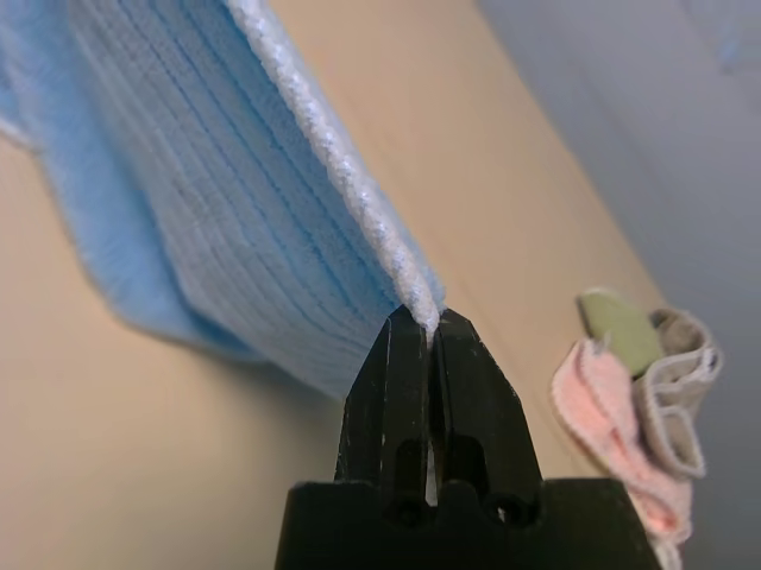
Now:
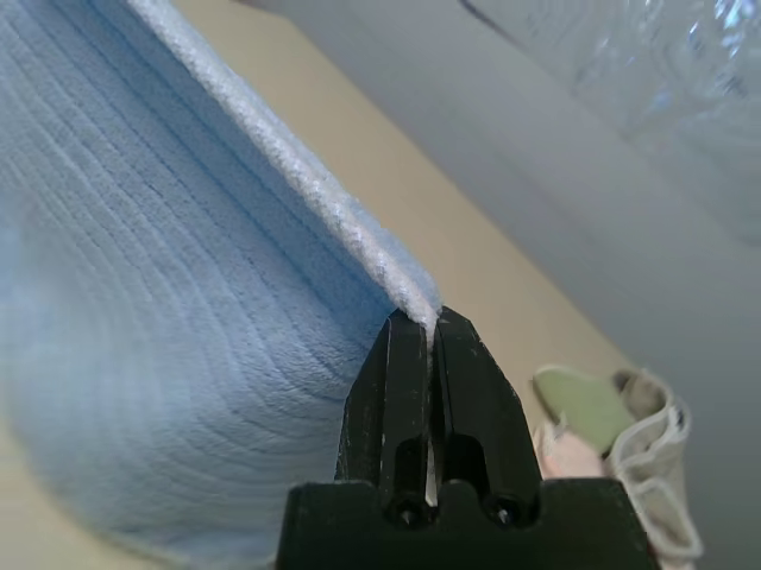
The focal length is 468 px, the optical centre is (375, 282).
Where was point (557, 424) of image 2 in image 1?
[597, 342]
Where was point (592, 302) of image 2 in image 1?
[641, 241]
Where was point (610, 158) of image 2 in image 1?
[704, 91]
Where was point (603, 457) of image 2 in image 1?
[634, 379]
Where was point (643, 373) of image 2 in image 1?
[684, 315]
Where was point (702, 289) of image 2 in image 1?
out of view
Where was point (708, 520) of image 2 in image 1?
hidden
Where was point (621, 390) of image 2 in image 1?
[656, 327]
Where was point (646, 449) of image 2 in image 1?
[674, 381]
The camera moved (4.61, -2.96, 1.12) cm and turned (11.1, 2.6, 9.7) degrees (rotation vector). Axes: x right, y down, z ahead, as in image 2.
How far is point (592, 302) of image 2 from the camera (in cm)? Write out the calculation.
In image 1: (641, 241)
Lens distortion: small
Corrected for the turn = (641, 241) rotated by (-11.1, -2.6, -9.7) degrees = (609, 290)
Disparity in x = 609 - 592 = 17 px
Pixels from centre = 609 - 375 = 234 px
Depth = (focal length × move right - pixels from centre × move ahead) / disparity = (468 × 4.61 - 234 × 1.12) / 17 = (2157.48 - 262.08) / 17 = 1895.4 / 17 = 111.5 cm
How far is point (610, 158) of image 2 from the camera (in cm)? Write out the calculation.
In image 1: (704, 91)
Lens distortion: small
Corrected for the turn = (704, 91) rotated by (-11.1, -2.6, -9.7) degrees = (628, 148)
Disparity in x = 628 - 610 = 18 px
Pixels from centre = 628 - 375 = 253 px
Depth = (focal length × move right - pixels from centre × move ahead) / disparity = (468 × 4.61 - 253 × 1.12) / 18 = (2157.48 - 283.36) / 18 = 1874.12 / 18 = 104.1 cm
